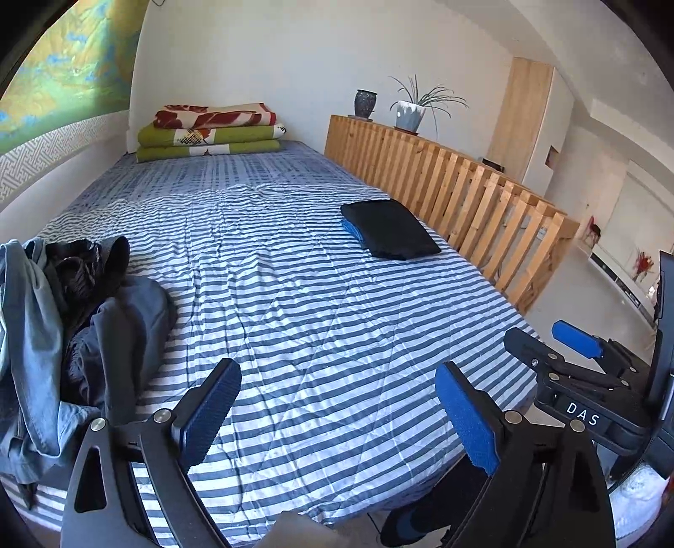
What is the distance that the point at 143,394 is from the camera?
295mm

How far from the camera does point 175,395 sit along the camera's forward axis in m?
0.31

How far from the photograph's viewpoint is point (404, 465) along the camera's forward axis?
11.78 inches

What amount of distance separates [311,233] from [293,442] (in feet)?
1.84

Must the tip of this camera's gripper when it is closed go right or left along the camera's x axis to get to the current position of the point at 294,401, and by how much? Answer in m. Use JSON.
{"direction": "left", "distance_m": 0.066}

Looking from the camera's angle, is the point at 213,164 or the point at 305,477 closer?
the point at 305,477

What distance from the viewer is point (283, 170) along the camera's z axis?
3.799 feet

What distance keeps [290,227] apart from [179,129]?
4.183ft

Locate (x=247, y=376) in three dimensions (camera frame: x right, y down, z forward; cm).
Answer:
(-14.3, 14.4, 37.7)

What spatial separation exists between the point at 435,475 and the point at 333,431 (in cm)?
17.6

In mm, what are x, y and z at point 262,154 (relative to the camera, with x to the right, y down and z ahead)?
(-468, -816, 1416)

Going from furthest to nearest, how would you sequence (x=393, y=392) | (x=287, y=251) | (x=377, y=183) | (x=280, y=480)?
(x=377, y=183)
(x=287, y=251)
(x=393, y=392)
(x=280, y=480)

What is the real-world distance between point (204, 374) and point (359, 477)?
282 mm

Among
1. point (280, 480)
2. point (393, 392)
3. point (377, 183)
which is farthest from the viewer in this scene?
point (377, 183)

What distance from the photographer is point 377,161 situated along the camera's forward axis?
111.6 centimetres

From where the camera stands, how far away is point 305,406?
1.176 feet

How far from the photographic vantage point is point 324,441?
1.046ft

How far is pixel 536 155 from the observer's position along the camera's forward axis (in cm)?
255.2

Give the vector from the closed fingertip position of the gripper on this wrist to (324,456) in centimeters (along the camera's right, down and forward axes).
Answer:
(-1.8, 20.1, 17.0)

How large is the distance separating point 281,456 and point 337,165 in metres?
1.42

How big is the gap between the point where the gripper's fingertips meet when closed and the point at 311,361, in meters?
0.32

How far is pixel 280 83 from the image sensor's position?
56.10 inches

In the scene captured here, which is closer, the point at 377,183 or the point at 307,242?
the point at 307,242

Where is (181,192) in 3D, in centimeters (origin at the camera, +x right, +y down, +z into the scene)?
(-62.8, -37.5, 85.6)

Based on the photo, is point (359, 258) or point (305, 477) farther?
point (359, 258)

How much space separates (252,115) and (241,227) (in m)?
1.12

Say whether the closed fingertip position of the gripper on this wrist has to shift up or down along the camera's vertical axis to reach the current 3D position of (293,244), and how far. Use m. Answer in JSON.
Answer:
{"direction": "up", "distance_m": 0.142}
